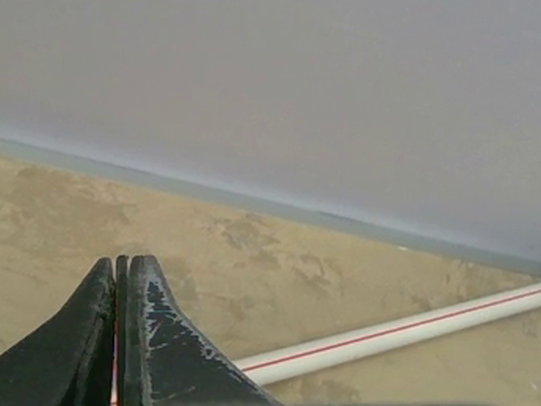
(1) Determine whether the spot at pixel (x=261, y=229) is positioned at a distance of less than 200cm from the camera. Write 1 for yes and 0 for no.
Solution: 1
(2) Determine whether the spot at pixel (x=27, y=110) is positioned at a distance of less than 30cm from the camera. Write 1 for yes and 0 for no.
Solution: 0
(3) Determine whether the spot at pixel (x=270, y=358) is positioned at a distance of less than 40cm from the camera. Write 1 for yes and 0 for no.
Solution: 0
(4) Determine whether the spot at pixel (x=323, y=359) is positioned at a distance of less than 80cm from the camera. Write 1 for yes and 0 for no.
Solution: 1
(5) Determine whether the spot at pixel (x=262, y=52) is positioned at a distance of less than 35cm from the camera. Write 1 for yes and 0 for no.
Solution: 0
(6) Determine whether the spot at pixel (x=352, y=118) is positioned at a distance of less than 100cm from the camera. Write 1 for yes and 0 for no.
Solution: 1
